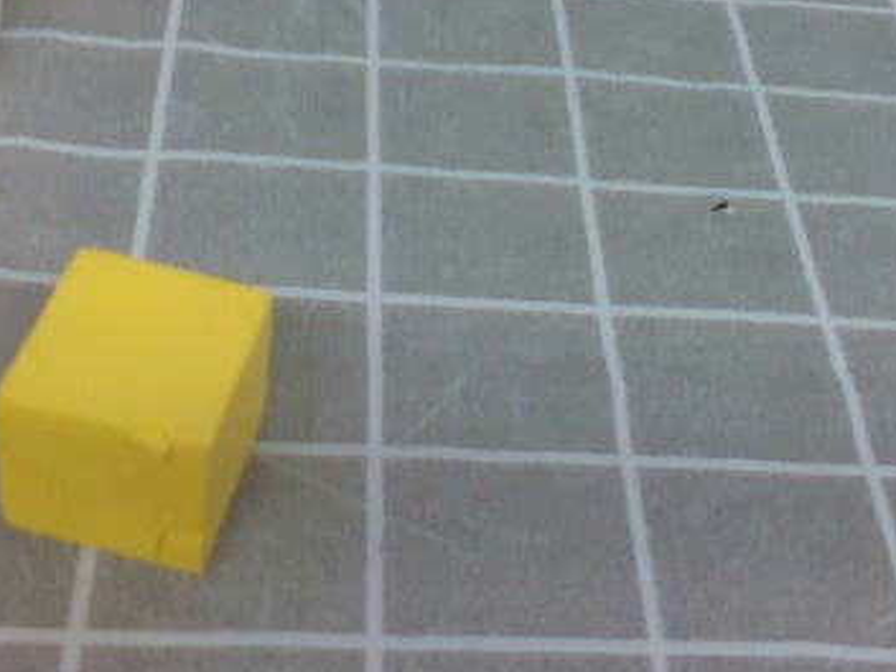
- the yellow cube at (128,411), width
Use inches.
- 1.8 inches.
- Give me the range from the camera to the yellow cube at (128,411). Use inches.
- 9.6 inches.
